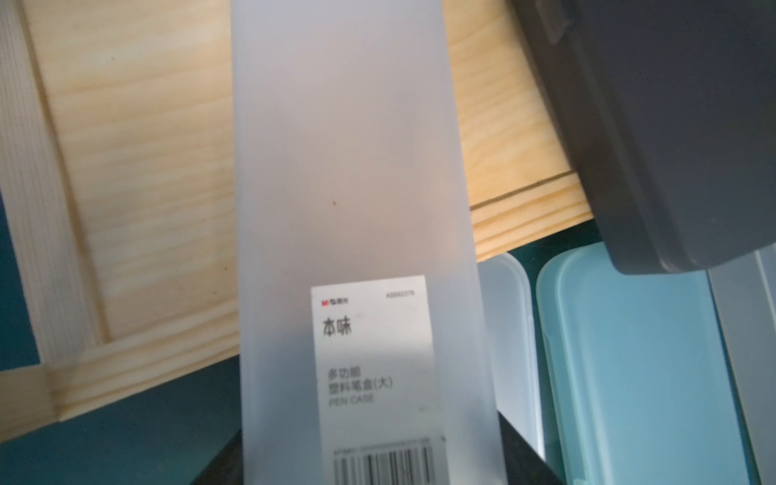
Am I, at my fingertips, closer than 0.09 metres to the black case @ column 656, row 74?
No.
